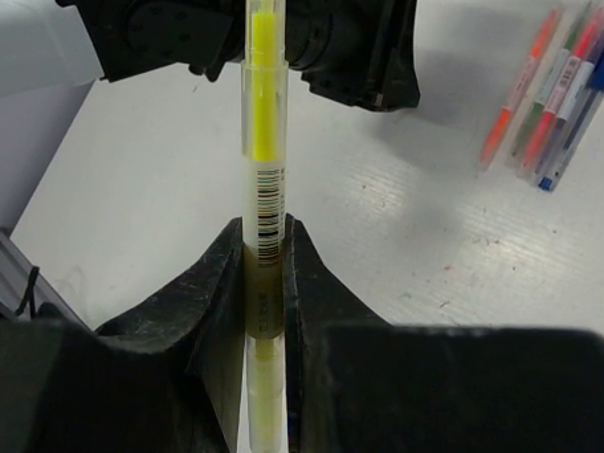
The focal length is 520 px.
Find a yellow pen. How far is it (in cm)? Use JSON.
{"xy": [264, 70], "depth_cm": 11.4}
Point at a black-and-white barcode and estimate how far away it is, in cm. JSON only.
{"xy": [269, 179], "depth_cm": 11.7}
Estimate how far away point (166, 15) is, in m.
0.270
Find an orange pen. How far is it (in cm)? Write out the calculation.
Location: (549, 27)
Endpoints: (481, 167), (559, 6)
Span in the image = sqrt((559 - 481)^2 + (167 - 6)^2) = 179 px
Real span ≈ 14.9 cm
Distance from the camera = focal length * real span / span in the image = 520 * 14.9 / 179 = 43.3 cm
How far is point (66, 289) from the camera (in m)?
0.652
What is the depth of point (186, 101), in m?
0.646
